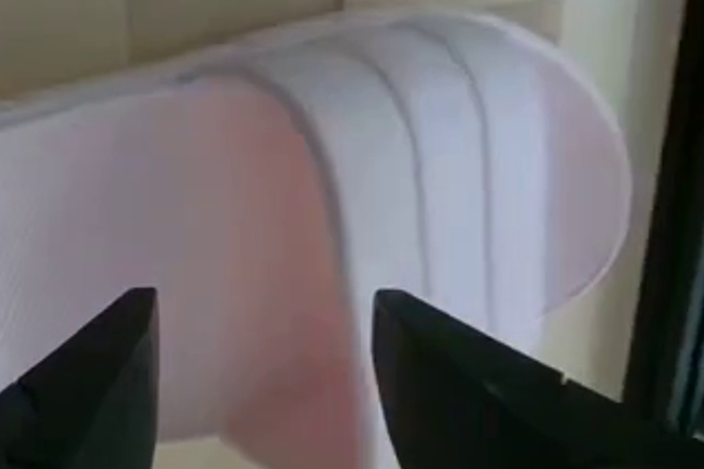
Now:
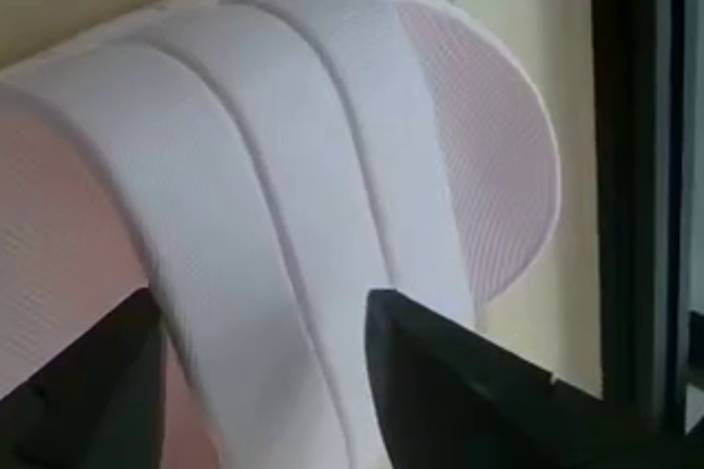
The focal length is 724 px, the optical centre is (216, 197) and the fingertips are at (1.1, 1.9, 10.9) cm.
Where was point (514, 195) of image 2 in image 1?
[587, 228]
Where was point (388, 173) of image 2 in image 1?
[504, 189]
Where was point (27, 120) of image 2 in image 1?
[253, 95]
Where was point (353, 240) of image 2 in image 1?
[467, 247]
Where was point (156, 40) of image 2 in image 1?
[351, 47]
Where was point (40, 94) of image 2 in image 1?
[270, 75]
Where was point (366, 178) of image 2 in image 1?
[486, 195]
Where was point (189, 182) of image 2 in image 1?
[372, 167]
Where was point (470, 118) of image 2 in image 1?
[562, 155]
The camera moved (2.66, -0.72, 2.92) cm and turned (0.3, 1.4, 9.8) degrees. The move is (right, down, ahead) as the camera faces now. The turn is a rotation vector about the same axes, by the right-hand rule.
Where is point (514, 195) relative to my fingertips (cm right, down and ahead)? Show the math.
Same point in image 1: (587, 228)
Lens distortion: small
Corrected for the turn = (587, 228) rotated by (-0.3, -1.4, -9.8) degrees = (565, 170)
Parallax in x = 565 - 514 = 51 px
Pixels from centre = 565 - 216 = 349 px
Depth = (focal length · move right - pixels from centre · move ahead) / parallax = (724 · 2.66 - 349 · 2.92) / 51 = (1925.84 - 1019.08) / 51 = 906.76 / 51 = 17.8 cm
Right of the camera = (x - centre x) · depth / focal length = (514 - 216) · 17.8 / 724 = 7.3 cm
Down from the camera = (y - centre y) · depth / focal length = (195 - 197) · 17.8 / 724 = 0.0 cm
From the fingertips = (right, down, depth) - fingertips = (7.3, 0.0, 17.8) - (1.1, 1.9, 10.9) = (6.2, -1.9, 6.9) cm
Is that point where the fingertips would close? no
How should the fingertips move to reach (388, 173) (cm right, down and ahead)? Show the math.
Same point in image 1: (504, 189)
Lens distortion: small
Corrected for the turn = (504, 189) rotated by (-0.3, -1.4, -9.8) degrees = (479, 146)
Parallax in x = 479 - 388 = 91 px
Pixels from centre = 479 - 216 = 263 px
Depth = (focal length · move right - pixels from centre · move ahead) / parallax = (724 · 2.66 - 263 · 2.92) / 91 = (1925.84 - 767.96) / 91 = 1157.88 / 91 = 12.7 cm
Right of the camera = (x - centre x) · depth / focal length = (388 - 216) · 12.7 / 724 = 3.0 cm
Down from the camera = (y - centre y) · depth / focal length = (173 - 197) · 12.7 / 724 = -0.4 cm
From the fingertips = (right, down, depth) - fingertips = (3.0, -0.4, 12.7) - (1.1, 1.9, 10.9) = (1.9, -2.3, 1.8) cm
Is that point where the fingertips would close? no
